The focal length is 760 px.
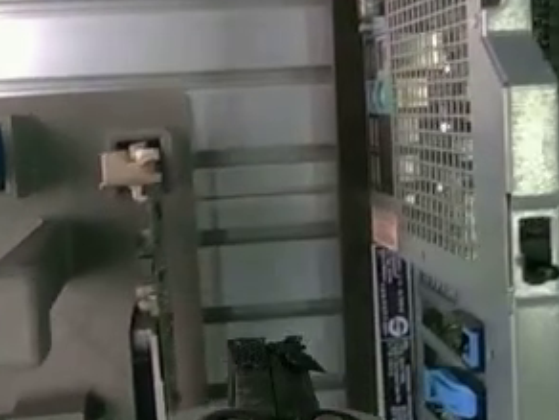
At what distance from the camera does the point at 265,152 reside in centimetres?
38.5

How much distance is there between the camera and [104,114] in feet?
1.198

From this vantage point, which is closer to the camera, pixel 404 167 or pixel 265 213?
pixel 404 167

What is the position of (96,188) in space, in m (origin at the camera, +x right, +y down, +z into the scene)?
(-0.090, -0.011, 0.368)

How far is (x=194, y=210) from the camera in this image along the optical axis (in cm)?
38.0

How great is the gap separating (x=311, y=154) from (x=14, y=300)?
19.3 cm

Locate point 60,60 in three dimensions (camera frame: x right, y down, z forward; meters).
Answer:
(-0.109, -0.074, 0.364)

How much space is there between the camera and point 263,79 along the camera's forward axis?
0.380 metres

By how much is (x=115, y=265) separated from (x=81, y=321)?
0.032m

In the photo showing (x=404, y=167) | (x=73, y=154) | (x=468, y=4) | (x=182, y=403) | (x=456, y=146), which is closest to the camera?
(x=468, y=4)

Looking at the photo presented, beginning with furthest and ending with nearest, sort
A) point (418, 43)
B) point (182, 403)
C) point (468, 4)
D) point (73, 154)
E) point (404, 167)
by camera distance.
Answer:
point (182, 403), point (73, 154), point (404, 167), point (418, 43), point (468, 4)

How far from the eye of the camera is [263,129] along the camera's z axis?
0.383 metres

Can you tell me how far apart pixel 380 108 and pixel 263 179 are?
72 mm

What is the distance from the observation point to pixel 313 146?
1.272ft

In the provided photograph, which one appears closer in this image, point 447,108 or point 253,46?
point 447,108

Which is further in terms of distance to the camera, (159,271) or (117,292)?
(117,292)

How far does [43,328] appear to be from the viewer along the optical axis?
23.8cm

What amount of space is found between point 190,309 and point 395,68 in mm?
157

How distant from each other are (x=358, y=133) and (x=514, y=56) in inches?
5.75

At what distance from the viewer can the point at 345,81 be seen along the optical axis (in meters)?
0.368

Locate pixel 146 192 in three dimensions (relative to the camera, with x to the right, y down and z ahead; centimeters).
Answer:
(-5.3, -0.7, 29.6)

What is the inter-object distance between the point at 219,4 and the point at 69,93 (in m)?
0.087

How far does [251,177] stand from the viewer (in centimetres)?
38.6
